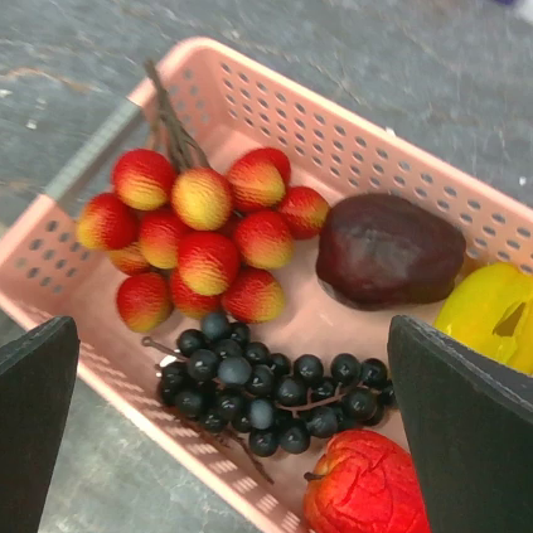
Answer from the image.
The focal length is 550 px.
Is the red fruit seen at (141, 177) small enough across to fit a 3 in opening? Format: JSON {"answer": true}
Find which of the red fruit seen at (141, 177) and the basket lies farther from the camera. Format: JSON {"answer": "basket"}
